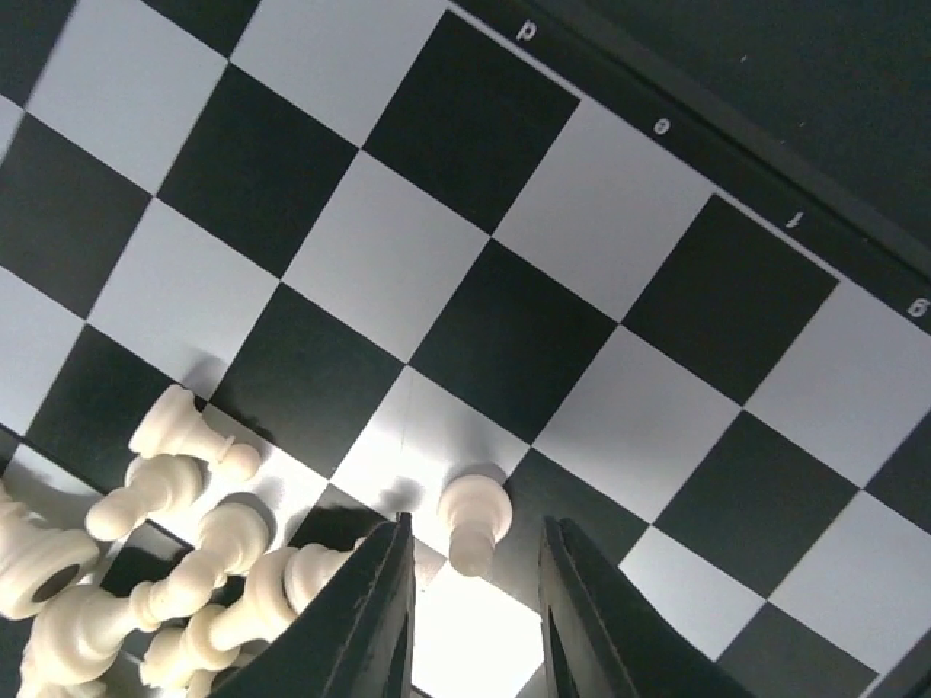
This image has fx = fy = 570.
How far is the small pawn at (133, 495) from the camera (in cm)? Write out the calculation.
Actual size ~ 2.3 cm
Edge pixels: (86, 516), (197, 467)
Size in the image = sqrt((197 - 86)**2 + (516 - 467)**2) = 121 px
Depth = focal length * actual size / size in the image = 570 * 2.3 / 121 = 10.8 cm
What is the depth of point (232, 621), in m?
0.118
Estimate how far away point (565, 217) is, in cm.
11.4
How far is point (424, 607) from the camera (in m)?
0.128
